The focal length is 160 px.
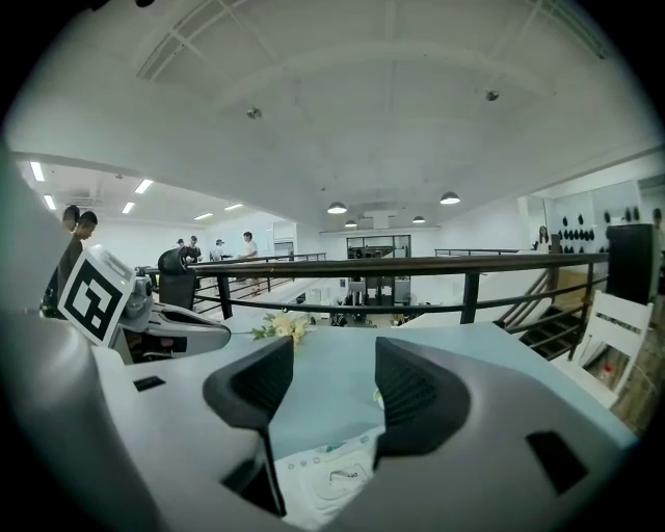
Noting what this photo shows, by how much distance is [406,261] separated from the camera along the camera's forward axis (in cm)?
61.9

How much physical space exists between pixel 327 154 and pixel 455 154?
307.1 cm

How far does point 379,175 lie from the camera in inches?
158.25

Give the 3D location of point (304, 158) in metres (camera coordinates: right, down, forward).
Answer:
(-0.659, -2.406, 3.181)

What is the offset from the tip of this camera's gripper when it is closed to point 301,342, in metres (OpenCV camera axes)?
(-0.102, 0.218, 0.393)

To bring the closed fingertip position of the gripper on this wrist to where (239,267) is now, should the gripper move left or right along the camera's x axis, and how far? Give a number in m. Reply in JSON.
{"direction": "left", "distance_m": 0.536}

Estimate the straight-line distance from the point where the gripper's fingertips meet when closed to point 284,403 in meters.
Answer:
0.29

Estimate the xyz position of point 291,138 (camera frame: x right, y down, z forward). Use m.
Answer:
(-0.816, -2.410, 2.513)

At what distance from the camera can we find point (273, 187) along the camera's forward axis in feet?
11.55

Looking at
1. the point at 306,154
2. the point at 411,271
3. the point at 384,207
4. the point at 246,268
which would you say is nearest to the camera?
the point at 411,271

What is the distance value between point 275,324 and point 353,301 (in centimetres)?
694.1

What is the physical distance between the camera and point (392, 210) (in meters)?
5.61

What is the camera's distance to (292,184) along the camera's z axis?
3955 mm

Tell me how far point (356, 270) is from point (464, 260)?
0.48 m

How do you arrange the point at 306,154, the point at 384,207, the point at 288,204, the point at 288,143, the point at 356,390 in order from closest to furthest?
1. the point at 356,390
2. the point at 288,143
3. the point at 306,154
4. the point at 288,204
5. the point at 384,207

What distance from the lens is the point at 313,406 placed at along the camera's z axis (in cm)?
24.6

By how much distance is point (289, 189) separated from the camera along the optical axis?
397.9cm

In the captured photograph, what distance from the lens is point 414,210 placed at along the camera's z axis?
5.36m

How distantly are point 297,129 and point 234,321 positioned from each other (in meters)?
3.21

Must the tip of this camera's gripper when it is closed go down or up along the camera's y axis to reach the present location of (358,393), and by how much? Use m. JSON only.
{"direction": "down", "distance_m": 0.226}

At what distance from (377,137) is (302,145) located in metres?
1.58

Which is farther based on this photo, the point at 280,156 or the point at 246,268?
the point at 280,156

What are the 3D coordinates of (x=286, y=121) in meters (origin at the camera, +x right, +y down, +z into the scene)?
(-0.813, -2.440, 2.082)

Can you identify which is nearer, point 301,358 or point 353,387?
point 353,387

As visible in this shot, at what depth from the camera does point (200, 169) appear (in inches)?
73.32

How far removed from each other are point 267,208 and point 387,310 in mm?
4016
